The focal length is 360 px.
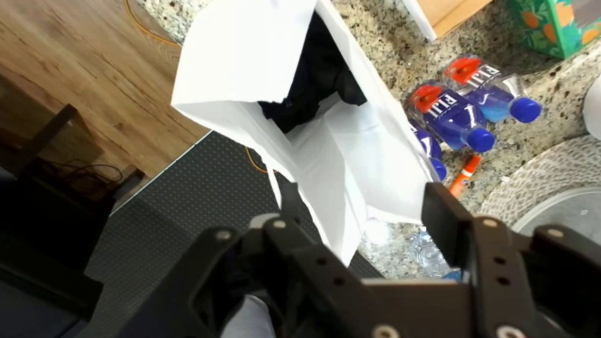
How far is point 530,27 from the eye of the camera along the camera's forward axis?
1.798 feet

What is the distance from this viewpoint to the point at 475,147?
47.7cm

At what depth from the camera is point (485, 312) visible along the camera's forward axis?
76mm

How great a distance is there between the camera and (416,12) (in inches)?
20.43

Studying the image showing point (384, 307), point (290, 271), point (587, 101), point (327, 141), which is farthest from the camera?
point (587, 101)

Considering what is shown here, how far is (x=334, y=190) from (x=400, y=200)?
0.074 meters

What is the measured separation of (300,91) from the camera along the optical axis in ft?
1.757

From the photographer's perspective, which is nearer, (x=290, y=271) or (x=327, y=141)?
(x=290, y=271)

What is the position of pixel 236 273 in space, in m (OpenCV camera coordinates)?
(-0.020, 0.033, 0.112)

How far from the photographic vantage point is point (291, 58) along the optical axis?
223mm

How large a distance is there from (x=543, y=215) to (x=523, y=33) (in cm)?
30.8

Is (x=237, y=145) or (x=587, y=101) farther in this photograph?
(x=237, y=145)

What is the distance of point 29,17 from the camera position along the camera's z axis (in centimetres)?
113.4

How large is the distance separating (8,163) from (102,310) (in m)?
1.100

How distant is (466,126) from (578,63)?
0.191 metres

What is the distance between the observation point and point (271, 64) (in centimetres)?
22.4

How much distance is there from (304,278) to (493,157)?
0.568m

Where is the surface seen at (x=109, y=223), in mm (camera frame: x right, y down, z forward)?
(-846, 241, 1579)

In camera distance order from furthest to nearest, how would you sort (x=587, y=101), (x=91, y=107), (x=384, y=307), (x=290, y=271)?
1. (x=91, y=107)
2. (x=587, y=101)
3. (x=290, y=271)
4. (x=384, y=307)

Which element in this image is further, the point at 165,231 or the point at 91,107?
the point at 165,231

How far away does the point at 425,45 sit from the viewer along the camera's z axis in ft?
1.886

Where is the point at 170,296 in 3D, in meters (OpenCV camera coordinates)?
(-0.032, 0.032, 0.088)

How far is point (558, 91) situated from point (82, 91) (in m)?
1.390
